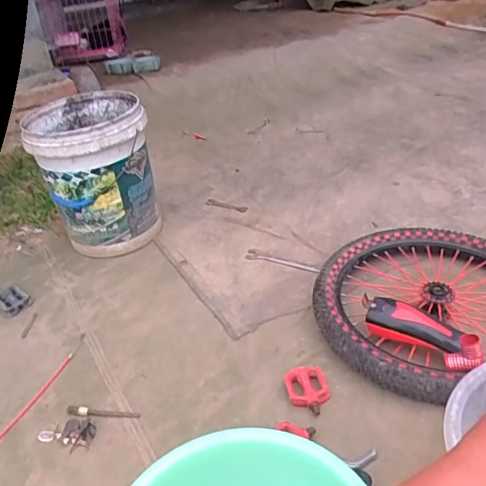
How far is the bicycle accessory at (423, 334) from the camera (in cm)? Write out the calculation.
Edges: (362, 305), (483, 359)
Real size: about 25.0 cm
Size in the image = sqrt((483 - 362)^2 + (359 - 305)^2) = 133 px
Focal length: about 500 px
Distance from the camera = focal length * real size / size in the image = 500 * 25.0 / 133 = 94.0 cm
